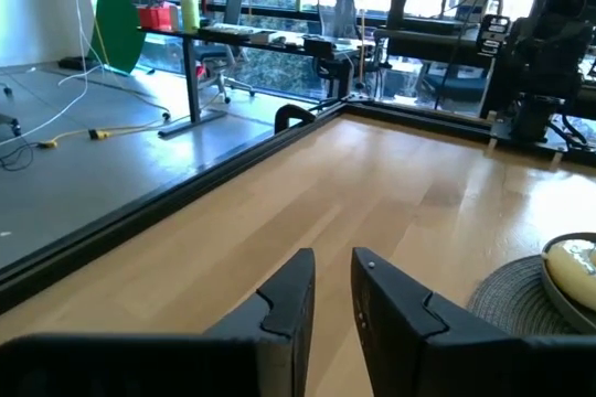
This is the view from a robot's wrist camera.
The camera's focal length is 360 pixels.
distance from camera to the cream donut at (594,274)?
0.300 m.
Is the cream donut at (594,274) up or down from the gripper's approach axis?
Down.
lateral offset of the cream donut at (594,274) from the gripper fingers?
0.237 m to the right.
